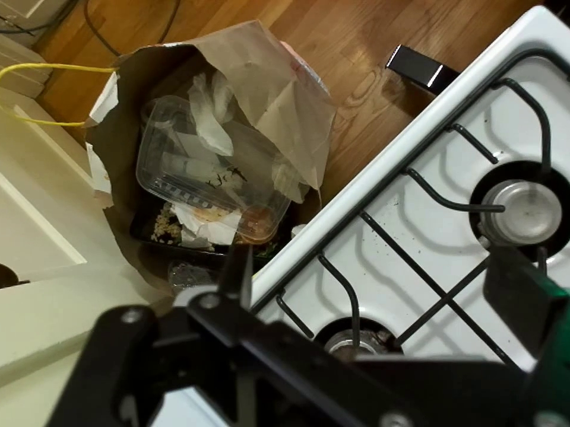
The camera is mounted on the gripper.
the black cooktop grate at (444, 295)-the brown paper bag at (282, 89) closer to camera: the black cooktop grate
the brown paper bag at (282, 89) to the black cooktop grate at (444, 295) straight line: 345 mm
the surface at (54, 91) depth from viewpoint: 1561 mm
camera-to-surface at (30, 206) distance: 939 mm
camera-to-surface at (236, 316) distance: 110 mm
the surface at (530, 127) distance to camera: 427 mm
